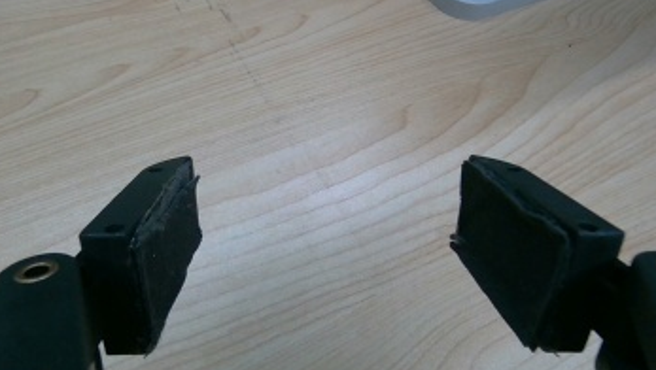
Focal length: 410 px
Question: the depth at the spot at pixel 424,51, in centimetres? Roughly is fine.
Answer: 26cm

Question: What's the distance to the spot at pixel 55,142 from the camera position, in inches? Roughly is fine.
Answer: 8in

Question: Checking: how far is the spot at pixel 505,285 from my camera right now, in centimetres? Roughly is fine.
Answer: 9cm

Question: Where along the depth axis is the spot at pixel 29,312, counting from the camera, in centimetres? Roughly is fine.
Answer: 6cm

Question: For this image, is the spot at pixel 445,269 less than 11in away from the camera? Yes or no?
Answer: yes

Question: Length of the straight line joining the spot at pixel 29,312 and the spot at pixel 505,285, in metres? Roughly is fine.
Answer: 0.09m

